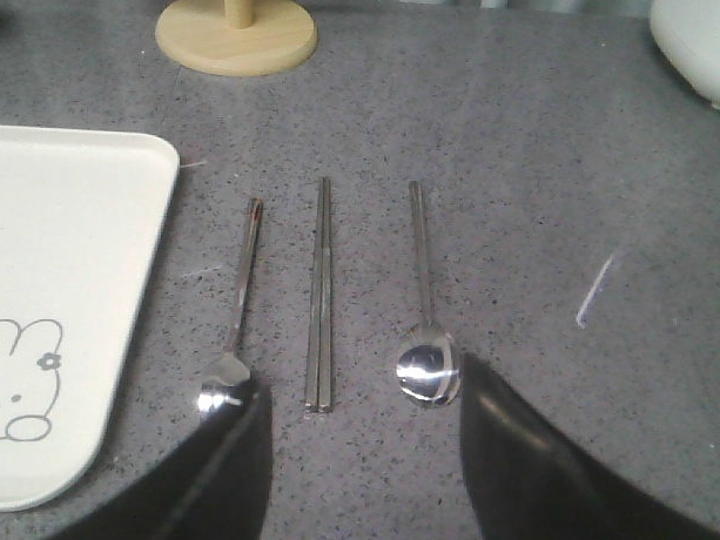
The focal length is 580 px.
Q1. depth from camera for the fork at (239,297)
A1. The camera is 34.3 cm from the fork at (239,297).

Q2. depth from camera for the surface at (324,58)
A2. The camera is 53.3 cm from the surface at (324,58).

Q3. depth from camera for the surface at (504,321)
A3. The camera is 35.2 cm from the surface at (504,321).

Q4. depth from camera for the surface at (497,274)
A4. The camera is 37.6 cm from the surface at (497,274).

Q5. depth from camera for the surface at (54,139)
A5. The camera is 41.5 cm from the surface at (54,139).

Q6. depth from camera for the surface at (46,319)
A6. The camera is 32.4 cm from the surface at (46,319).

